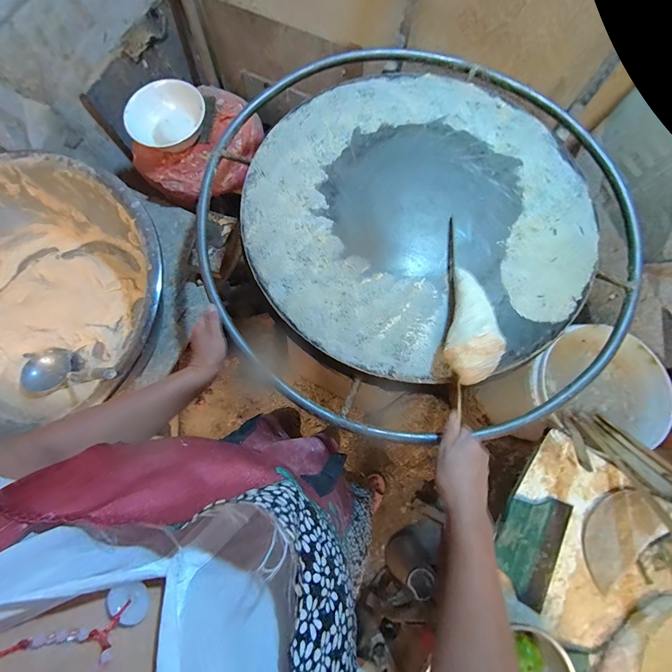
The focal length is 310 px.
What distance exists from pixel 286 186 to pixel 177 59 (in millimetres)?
789

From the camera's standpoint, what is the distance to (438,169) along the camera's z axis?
0.583m

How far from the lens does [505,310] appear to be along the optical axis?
0.518m

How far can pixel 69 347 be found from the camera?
0.709 m

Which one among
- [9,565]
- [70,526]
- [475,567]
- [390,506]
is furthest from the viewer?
[390,506]

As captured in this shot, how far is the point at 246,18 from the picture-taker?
915 mm

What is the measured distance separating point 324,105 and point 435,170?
0.263 m

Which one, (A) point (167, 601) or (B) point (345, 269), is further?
(B) point (345, 269)

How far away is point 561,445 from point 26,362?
116.6cm

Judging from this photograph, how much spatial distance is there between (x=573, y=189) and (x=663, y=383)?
47.1 centimetres

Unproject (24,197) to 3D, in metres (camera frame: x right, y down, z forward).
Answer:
(-0.696, -0.309, 0.695)

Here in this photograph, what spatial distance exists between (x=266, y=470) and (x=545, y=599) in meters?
0.653

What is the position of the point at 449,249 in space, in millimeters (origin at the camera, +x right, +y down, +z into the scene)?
(198, -152, 543)

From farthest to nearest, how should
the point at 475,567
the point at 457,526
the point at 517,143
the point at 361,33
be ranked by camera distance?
the point at 361,33, the point at 517,143, the point at 457,526, the point at 475,567

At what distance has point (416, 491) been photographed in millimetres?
1233

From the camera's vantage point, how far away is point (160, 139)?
2.482ft

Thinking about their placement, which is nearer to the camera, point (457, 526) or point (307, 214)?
point (457, 526)

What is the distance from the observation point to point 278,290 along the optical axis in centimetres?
52.6

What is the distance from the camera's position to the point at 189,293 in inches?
29.68

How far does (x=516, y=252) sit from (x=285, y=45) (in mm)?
975

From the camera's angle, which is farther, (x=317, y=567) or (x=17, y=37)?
(x=17, y=37)

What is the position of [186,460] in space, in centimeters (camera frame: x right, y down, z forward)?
(-11.8, 9.8, 24.4)

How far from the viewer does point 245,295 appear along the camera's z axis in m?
1.391
